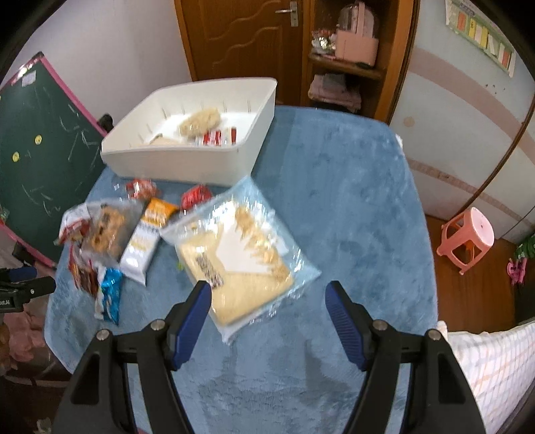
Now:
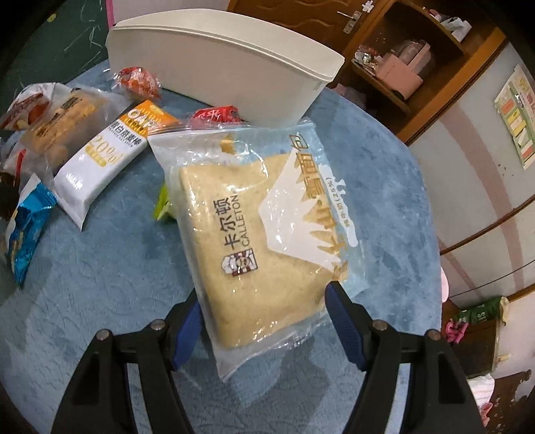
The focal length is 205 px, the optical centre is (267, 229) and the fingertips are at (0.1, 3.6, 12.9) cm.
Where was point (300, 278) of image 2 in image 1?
[252, 281]
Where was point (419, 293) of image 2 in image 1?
[392, 263]
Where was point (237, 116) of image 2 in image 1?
[205, 191]
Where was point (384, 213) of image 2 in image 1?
[342, 206]
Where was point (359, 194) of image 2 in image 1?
[313, 202]
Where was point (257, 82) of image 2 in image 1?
[205, 164]
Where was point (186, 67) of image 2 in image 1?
[164, 167]
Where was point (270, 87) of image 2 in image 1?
[213, 164]
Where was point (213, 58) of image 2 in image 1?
[173, 158]
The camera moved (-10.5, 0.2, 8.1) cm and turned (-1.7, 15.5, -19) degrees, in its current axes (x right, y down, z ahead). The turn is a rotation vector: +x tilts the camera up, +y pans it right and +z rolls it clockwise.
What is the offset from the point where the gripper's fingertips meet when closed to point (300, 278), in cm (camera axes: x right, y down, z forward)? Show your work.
Match in image 1: (252, 281)
Lens distortion: small
With the camera's turn undone = (252, 281) rotated by (1.7, -15.5, 19) degrees = (178, 260)
Disparity in x = 178 - 300 = -122 px
Pixels from centre = 178 - 267 = -89 px
Depth = (focal length · move right - pixels from centre · move ahead) / disparity = (205 · (-10.5) - (-89) · 8.1) / (-122) = (-2152.5 - (-720.9)) / (-122) = -1431.6 / (-122) = 11.7 cm
Right of the camera = (x - centre x) · depth / focal length = (300 - 267) · 11.7 / 205 = 1.9 cm
Down from the camera = (y - centre y) · depth / focal length = (278 - 229) · 11.7 / 205 = 2.8 cm
From the fingertips = (right, down, depth) - fingertips = (1.9, 2.8, 11.7) - (0.1, 3.6, 12.9) = (1.8, -0.8, -1.2) cm
Would the fingertips close on that exact spot? maybe
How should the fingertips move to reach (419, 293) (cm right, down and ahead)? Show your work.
Match in image 1: (392, 263)
Lens distortion: too large to triangulate
Depth by eye ≈ 18.5 cm
Right of the camera ≈ 18.0 cm
Down from the camera ≈ 7.6 cm
From the fingertips = (right, down, depth) - fingertips = (18.0, 7.6, 18.5) - (0.1, 3.6, 12.9) = (17.9, 4.0, 5.6) cm
Would the fingertips close on that exact spot? no
